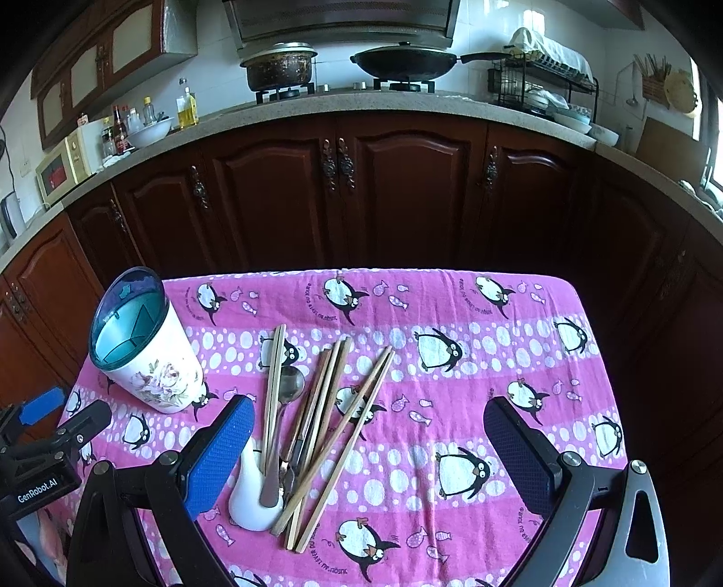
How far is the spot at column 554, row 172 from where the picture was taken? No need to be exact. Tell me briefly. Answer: 61 cm from the camera.
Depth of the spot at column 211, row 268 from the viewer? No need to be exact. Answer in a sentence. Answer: It's roughly 87 cm from the lens.
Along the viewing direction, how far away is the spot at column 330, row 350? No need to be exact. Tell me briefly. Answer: Looks like 32 cm.
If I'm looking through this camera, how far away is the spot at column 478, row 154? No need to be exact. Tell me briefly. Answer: Depth: 61 cm.
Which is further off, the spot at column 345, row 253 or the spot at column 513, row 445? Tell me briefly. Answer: The spot at column 345, row 253, I'd say.
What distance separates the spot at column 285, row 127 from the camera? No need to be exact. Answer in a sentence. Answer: I'd estimate 56 cm.
